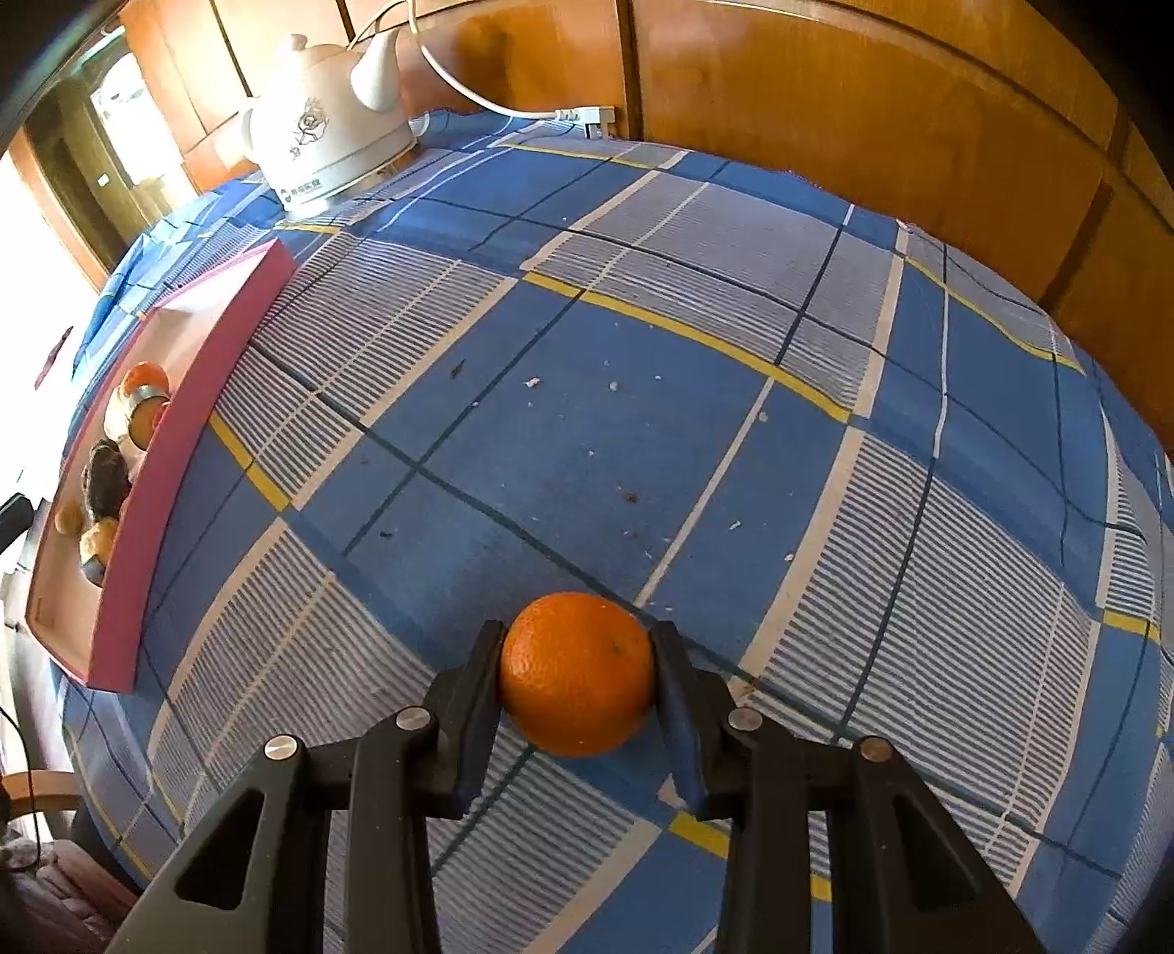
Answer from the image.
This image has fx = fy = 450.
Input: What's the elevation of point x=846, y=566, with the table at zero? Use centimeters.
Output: 0.0
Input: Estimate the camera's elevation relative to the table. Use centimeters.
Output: 13.4
